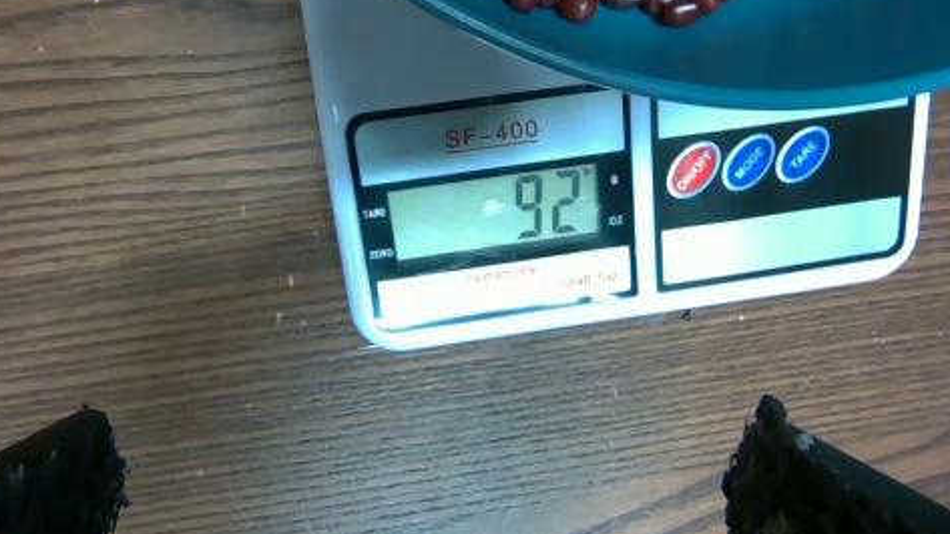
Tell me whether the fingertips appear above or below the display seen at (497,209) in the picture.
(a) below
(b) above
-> a
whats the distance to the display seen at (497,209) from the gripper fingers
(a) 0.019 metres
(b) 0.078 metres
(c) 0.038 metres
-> b
